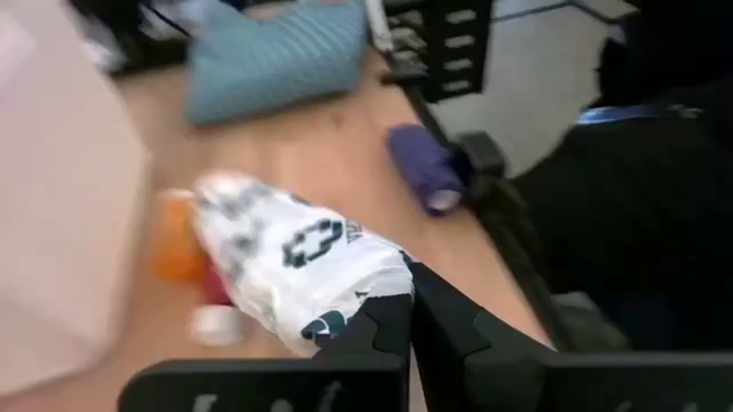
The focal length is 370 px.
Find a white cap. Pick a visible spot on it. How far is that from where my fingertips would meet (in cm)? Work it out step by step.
Where the fingertips would meet: pixel (403, 274), depth ≈ 11.0 cm
White cap: pixel (218, 331), depth ≈ 25.8 cm
Forward = object depth − fingertip depth = 25.8 − 11.0 = 14.8 cm
Right of the fingertips ≈ -11.6 cm
Down from the fingertips ≈ 6.6 cm
Total distance = √(forward² + right² + down²) = √(14.8² + (-11.6)² + 6.6²) = 19.9 cm
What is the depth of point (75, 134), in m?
0.28
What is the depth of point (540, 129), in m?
1.42
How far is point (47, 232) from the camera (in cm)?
23.3
